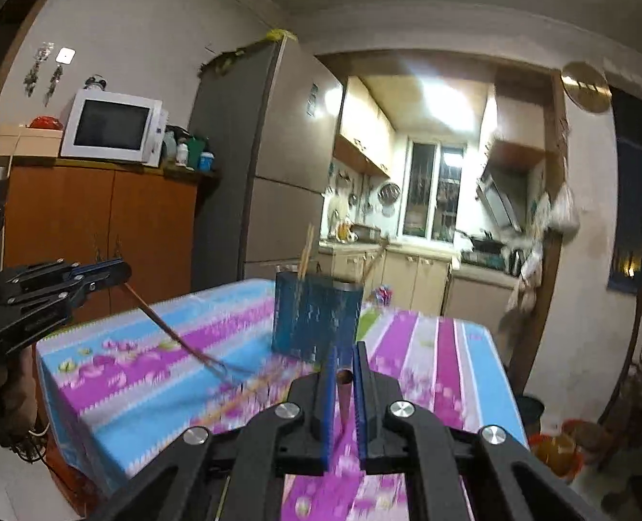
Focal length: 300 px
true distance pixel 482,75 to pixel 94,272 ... 2.1 metres
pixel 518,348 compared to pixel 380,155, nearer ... pixel 518,348
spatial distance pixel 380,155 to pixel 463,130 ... 1.1 metres
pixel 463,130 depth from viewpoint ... 3.0 metres
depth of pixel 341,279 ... 0.5 metres
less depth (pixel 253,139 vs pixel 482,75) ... pixel 253,139
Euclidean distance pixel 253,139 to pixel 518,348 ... 1.8 metres
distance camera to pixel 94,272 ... 0.2 metres
